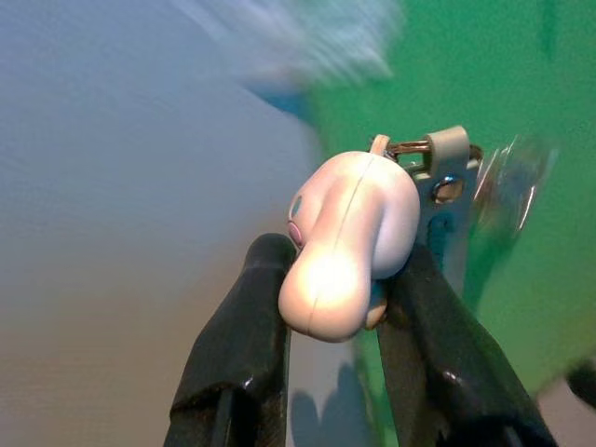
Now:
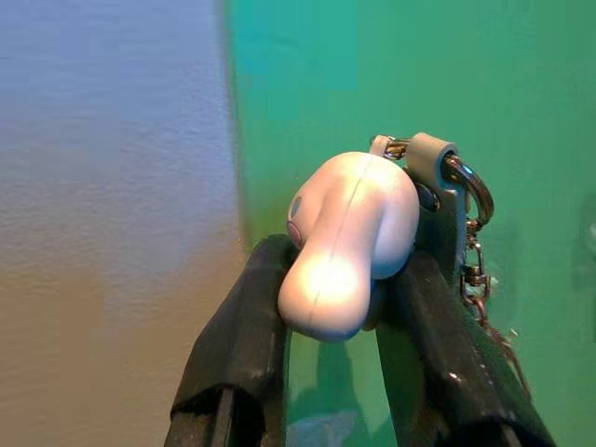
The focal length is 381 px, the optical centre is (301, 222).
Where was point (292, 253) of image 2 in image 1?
on the gripper
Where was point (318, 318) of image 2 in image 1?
moved
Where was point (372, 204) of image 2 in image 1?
moved
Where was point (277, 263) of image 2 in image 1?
on the gripper
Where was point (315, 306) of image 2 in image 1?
moved
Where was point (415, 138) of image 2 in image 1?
moved
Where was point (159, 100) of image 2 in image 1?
out of view
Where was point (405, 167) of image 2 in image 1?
moved
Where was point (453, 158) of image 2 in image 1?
moved
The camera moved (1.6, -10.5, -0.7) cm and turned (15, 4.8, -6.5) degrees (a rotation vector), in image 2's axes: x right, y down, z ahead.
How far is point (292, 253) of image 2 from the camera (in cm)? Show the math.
In image 1: it moves with the camera, so can't triangulate
Depth ≈ 8.6 cm
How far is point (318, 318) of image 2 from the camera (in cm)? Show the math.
In image 1: it moved, so can't triangulate
Depth ≈ 6.6 cm
